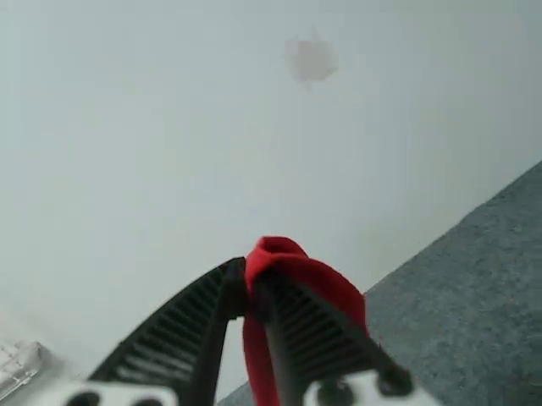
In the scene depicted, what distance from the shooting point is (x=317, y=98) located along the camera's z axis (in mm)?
541

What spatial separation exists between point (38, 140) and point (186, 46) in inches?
8.34

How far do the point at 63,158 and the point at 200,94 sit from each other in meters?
0.188

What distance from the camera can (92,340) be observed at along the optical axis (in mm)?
563

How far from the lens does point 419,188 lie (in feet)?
2.020

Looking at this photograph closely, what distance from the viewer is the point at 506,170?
2.076ft

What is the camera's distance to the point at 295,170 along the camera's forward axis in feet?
1.857

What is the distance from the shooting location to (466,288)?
0.537 meters

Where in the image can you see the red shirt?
[315, 274]

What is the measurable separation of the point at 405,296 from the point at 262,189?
10.83 inches

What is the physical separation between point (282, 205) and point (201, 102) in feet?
0.623

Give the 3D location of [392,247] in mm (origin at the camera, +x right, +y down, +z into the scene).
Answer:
(204, 71, 634)

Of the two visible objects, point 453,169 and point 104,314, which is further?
point 453,169

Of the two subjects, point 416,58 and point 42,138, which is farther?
point 416,58

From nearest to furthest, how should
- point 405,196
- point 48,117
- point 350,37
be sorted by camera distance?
point 48,117 → point 350,37 → point 405,196

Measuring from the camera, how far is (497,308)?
1.586 feet

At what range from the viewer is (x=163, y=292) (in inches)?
22.24

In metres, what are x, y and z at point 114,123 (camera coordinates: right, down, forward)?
(-0.193, -0.101, 0.480)
